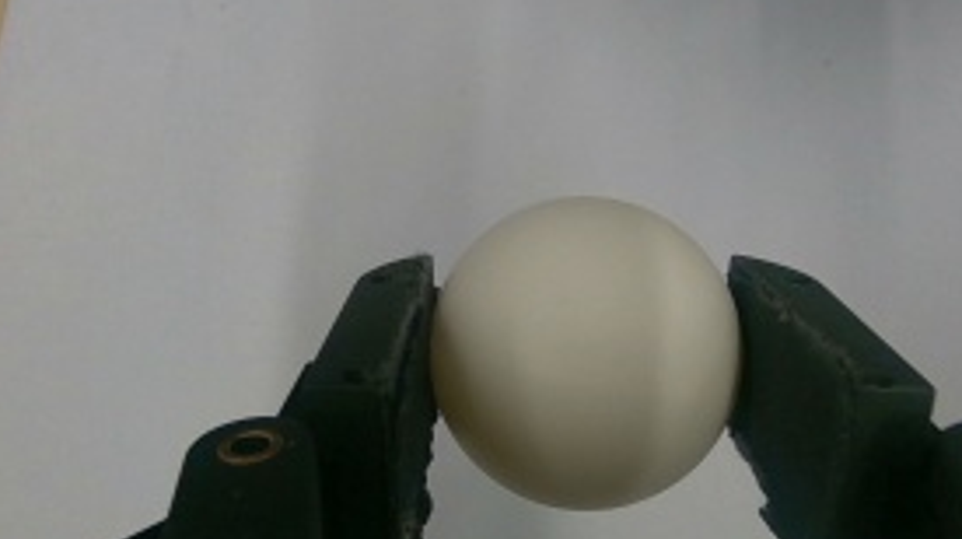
For the white ball seen at (582, 323), the width is 3.3 cm.
In this image, the depth of the white ball seen at (582, 323) is roughly 7.7 cm.
